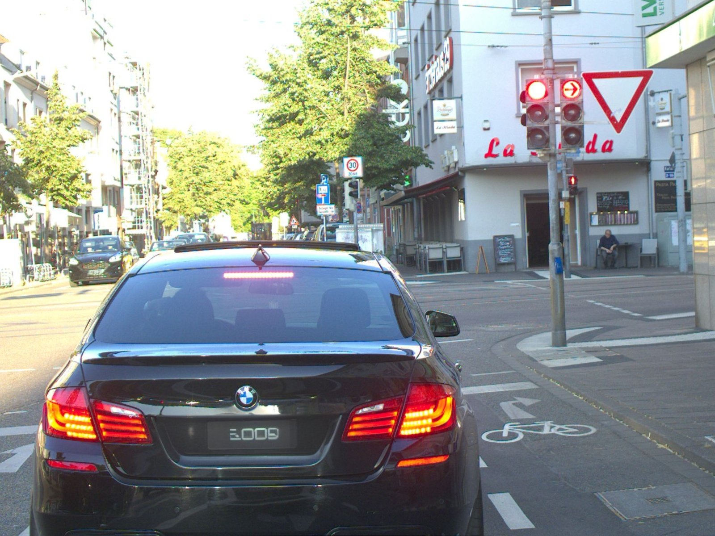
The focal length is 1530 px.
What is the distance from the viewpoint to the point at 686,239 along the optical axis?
46.8 metres

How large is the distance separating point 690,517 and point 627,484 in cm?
105

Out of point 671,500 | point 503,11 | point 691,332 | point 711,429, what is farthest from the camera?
point 503,11

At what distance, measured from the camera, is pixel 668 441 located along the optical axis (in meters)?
10.1

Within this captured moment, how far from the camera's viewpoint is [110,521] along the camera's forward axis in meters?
5.58

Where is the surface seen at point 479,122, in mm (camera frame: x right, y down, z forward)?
(3735, -4429, 46727)

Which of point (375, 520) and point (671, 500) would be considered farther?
point (671, 500)

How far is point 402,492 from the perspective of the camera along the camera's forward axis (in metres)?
5.54

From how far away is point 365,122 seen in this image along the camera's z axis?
50.0m

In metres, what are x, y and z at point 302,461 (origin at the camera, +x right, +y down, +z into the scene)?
(-0.20, 0.71, 5.64)

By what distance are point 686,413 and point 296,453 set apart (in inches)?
248

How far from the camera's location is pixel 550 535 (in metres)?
7.68

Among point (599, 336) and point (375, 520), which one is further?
point (599, 336)

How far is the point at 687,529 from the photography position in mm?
7540

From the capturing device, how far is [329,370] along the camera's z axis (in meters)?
5.64

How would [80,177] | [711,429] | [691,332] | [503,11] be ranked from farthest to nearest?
[80,177]
[503,11]
[691,332]
[711,429]

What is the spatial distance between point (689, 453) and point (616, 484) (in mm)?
983

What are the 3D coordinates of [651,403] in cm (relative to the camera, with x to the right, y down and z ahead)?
(231, 106, 1202)

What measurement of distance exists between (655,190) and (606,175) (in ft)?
5.18

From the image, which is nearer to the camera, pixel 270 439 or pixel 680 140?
pixel 270 439

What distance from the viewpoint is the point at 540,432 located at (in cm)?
1113

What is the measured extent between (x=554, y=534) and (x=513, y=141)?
128 ft

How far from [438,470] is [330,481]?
1.33 feet
